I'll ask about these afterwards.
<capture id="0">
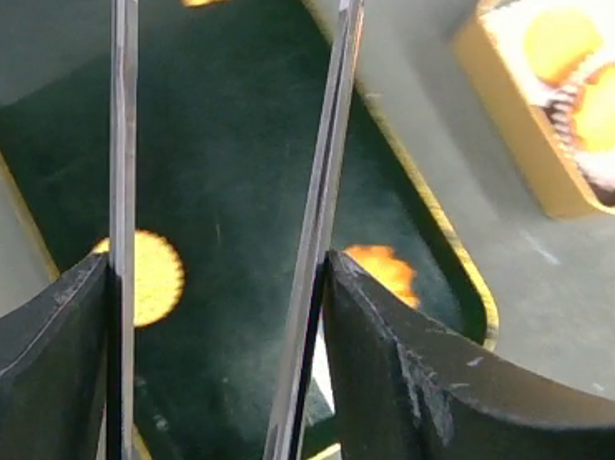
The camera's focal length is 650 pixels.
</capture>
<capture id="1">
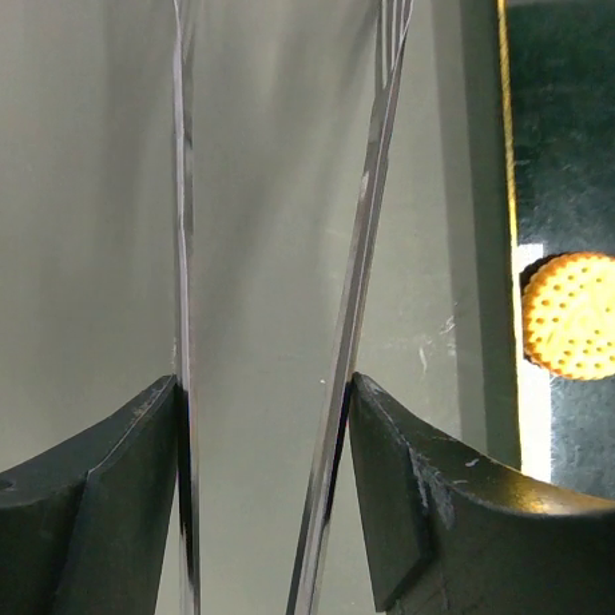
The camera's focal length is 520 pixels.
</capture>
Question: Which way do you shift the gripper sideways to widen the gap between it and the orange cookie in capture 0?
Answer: Left.

